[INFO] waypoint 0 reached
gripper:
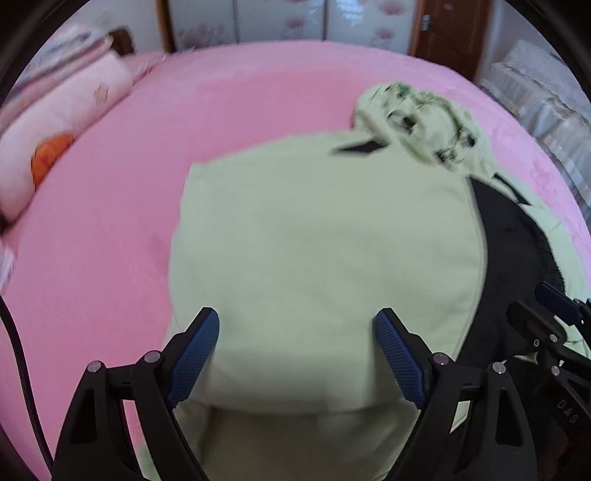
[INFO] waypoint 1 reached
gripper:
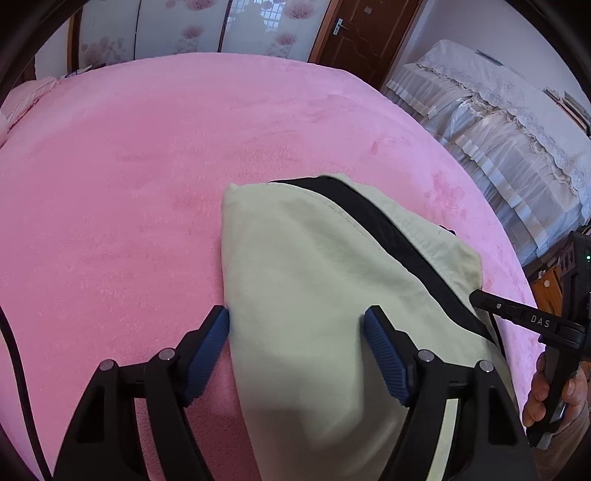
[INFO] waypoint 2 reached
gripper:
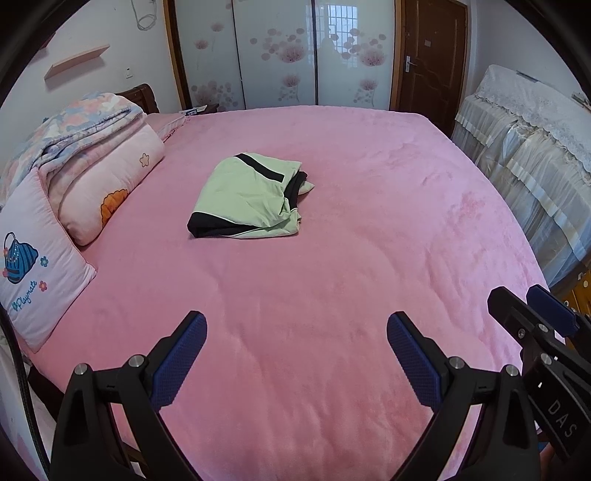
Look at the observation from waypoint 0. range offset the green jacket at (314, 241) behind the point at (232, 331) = 2.6 cm.
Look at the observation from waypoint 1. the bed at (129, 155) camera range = 22.0 cm.
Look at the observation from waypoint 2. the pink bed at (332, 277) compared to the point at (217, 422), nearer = The point at (217, 422).
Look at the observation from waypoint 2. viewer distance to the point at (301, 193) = 60.3 cm.
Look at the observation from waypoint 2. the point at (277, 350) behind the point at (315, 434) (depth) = 9.3 cm.
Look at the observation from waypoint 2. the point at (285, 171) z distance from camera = 59.9 cm.
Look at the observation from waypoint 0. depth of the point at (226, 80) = 34.5 cm.
